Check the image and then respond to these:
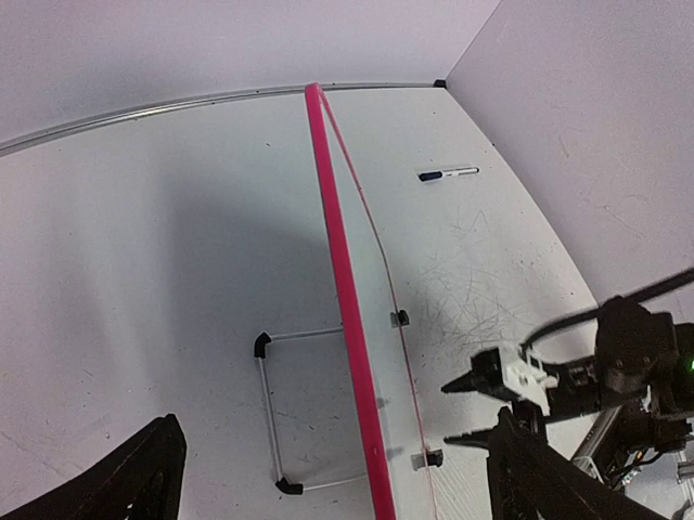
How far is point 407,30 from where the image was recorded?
0.578 m

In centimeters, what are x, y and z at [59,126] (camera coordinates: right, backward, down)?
(-39.0, -39.4, -17.8)

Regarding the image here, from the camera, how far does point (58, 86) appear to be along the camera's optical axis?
1.142ft

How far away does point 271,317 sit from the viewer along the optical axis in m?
0.373

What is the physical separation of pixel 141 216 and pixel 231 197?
0.109 metres

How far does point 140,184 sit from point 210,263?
135 mm

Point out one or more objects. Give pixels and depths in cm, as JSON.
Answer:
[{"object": "marker", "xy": [448, 173], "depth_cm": 58.3}]

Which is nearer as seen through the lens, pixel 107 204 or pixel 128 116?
pixel 107 204

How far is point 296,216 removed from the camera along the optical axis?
0.442 meters

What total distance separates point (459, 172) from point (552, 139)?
22.7 centimetres

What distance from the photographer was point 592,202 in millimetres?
578

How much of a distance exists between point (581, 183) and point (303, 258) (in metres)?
0.549

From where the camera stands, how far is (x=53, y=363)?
10.57 inches

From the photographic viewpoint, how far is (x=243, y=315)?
1.192 feet

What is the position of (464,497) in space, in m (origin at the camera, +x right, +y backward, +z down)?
(0.143, -0.338, 0.277)

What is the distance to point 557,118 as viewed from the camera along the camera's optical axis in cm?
59.0

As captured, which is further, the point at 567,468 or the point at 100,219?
the point at 100,219

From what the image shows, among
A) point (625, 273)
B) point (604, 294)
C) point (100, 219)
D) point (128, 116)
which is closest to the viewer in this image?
point (100, 219)
